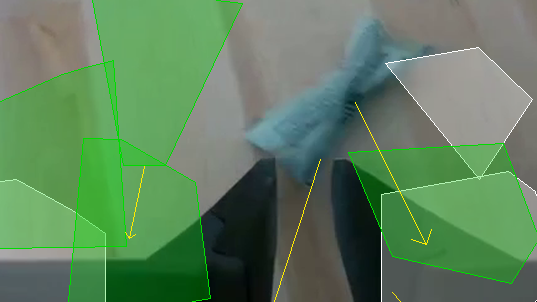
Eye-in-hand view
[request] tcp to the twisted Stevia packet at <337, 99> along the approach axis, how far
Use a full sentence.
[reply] The forward distance from the fingertips along the tool axis to the twisted Stevia packet at <337, 99> is 14 mm.
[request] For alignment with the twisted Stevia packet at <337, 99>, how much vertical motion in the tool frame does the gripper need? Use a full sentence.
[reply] The vertical component of the twisted Stevia packet at <337, 99>'s offset from the gripper axis, in the wrist image, is 17 mm up.
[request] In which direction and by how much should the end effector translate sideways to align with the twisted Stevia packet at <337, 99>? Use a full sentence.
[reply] The sideways correction needed to align the end effector with the twisted Stevia packet at <337, 99> is 10 mm to the right.
